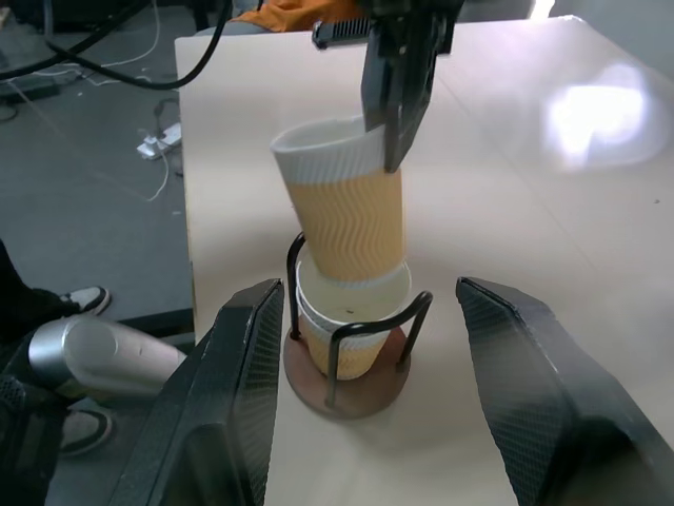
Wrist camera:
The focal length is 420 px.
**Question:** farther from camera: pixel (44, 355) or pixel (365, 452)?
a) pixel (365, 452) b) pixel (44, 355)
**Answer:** b

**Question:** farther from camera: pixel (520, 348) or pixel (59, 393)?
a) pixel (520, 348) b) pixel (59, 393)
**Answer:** b

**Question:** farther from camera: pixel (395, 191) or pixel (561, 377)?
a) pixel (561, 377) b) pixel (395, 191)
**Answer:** b

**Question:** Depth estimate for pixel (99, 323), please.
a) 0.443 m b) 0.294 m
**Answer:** a

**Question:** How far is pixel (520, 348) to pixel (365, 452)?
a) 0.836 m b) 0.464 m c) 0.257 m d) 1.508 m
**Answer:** c

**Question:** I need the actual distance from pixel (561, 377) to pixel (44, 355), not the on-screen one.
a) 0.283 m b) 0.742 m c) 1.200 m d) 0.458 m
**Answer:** d

